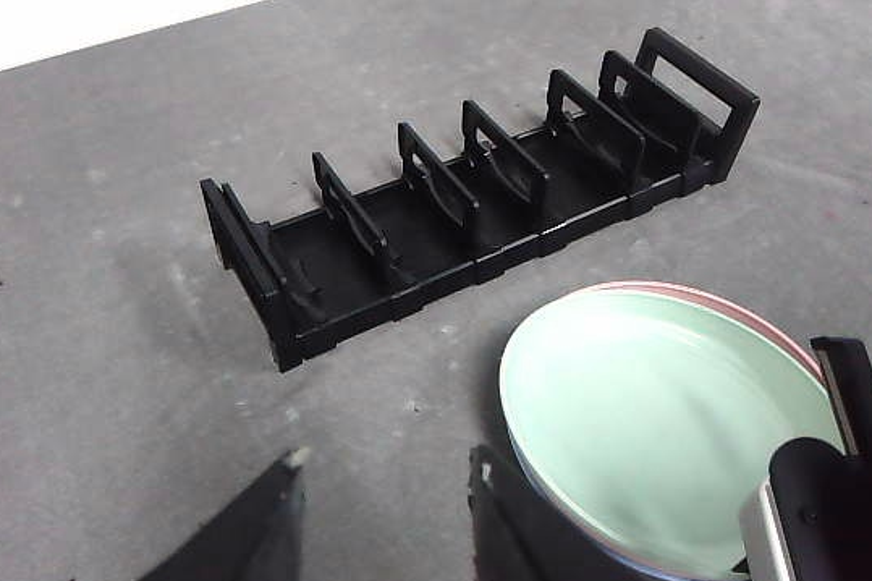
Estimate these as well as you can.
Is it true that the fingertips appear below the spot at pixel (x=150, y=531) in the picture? no
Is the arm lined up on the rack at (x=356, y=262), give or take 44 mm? no
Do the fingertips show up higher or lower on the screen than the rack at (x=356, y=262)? lower
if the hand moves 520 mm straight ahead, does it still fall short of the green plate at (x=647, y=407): no
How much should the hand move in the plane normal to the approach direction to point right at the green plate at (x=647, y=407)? 162 mm right and 158 mm down
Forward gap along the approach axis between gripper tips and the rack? 409 mm
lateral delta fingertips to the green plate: 162 mm right
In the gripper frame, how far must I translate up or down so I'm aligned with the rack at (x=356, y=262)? 96 mm down
